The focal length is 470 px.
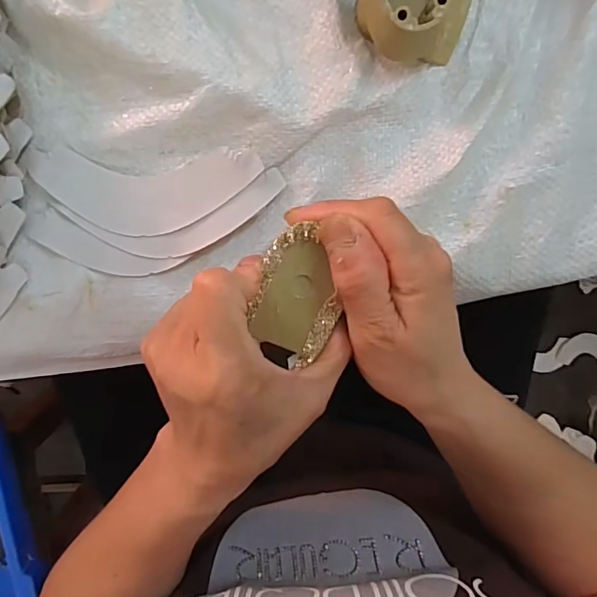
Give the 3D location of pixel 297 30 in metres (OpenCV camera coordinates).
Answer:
(-0.003, -0.149, 0.265)

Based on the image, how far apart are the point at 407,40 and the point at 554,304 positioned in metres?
0.946

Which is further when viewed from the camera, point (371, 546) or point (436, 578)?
point (371, 546)

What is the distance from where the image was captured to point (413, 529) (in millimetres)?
291

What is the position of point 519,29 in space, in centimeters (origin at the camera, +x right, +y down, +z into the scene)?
(11.5, -14.4, 27.3)

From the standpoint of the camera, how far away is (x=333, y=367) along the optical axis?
0.219 metres

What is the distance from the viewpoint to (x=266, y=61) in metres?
0.258

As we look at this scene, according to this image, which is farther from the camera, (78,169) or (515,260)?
(515,260)

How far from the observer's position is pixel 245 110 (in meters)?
0.255

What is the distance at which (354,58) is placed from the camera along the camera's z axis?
10.28 inches

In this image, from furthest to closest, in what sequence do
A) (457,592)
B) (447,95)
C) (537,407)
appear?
(537,407) → (447,95) → (457,592)

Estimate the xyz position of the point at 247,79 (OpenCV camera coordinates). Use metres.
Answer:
(-0.029, -0.117, 0.251)

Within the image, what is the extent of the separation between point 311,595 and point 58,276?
0.221 m

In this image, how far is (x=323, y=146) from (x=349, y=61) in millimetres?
45

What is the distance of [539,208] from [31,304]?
0.974ft

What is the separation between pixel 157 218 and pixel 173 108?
0.061 m

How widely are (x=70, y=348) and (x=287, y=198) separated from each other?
0.532 ft

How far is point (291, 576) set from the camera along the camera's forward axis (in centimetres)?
27.5

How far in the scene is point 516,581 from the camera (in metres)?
0.275

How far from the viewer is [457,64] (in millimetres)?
278

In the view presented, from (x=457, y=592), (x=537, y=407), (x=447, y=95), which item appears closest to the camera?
(x=457, y=592)

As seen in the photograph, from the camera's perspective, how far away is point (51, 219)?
10.13 inches
